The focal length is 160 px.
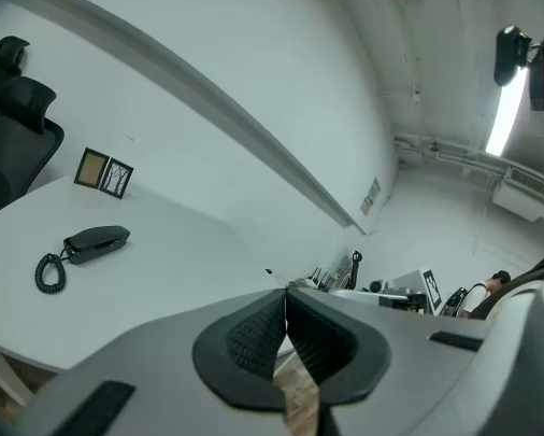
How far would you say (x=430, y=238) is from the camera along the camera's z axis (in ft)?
5.924

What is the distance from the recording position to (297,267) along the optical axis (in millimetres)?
1927

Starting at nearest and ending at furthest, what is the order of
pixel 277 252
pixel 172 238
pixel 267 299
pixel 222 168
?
1. pixel 267 299
2. pixel 172 238
3. pixel 222 168
4. pixel 277 252

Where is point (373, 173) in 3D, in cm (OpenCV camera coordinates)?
(137.8, -60.5, 191.6)

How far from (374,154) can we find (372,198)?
2.254 feet

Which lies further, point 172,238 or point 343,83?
point 343,83

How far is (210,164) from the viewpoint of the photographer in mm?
979

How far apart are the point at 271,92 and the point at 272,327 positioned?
1130 mm

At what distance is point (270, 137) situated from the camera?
1.022 meters

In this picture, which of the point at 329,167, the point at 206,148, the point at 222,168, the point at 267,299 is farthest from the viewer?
the point at 329,167

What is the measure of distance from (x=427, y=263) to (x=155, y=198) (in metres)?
3.163

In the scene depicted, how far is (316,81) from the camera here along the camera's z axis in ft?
3.162

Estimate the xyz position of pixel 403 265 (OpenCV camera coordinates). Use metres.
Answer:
(1.995, 0.744, 1.972)

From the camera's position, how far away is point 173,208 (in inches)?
33.71

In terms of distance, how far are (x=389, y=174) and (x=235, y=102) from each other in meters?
2.649

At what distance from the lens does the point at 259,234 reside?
140.9 centimetres

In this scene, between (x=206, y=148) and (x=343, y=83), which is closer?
(x=206, y=148)

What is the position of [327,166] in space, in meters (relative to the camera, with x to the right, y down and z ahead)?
(0.492, -0.466, 1.358)

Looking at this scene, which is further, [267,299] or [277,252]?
[277,252]

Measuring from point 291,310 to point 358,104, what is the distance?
188.3 centimetres

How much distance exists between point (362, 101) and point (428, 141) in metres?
1.261

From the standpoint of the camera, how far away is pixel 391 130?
6.037 ft

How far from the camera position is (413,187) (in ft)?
7.309
